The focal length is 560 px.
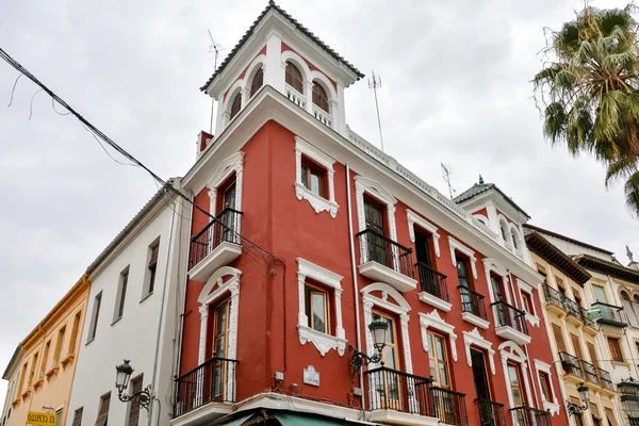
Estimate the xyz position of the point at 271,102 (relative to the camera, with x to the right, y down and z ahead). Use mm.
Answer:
(-1060, -2412, 12305)

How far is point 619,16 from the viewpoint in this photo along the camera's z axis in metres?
12.8

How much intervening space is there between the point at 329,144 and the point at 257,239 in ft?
11.3

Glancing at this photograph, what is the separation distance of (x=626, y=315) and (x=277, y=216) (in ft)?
81.1

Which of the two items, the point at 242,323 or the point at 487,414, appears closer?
the point at 242,323

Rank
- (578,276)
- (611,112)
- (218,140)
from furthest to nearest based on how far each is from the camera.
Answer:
(578,276), (218,140), (611,112)

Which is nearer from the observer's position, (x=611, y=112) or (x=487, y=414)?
(x=611, y=112)

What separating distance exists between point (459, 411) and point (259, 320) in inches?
232

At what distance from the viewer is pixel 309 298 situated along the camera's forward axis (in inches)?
444

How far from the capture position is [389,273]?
12695 mm

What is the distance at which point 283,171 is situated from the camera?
1193cm

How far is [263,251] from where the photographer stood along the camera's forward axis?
35.2 ft

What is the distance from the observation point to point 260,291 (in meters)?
10.5

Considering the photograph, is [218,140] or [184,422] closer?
[184,422]

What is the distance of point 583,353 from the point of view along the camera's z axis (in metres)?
23.0

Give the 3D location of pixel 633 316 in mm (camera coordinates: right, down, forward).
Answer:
(16303, 5398, 29234)

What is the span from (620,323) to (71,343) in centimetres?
2381

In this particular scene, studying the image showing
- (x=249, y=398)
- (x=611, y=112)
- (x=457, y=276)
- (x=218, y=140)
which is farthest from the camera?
(x=457, y=276)

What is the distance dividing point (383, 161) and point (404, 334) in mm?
5011

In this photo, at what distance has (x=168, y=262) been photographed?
1363 cm

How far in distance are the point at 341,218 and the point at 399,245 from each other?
1.63m

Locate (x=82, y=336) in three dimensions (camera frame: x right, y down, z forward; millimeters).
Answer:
(-7400, 3841, 17562)

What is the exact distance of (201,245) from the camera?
1288 centimetres
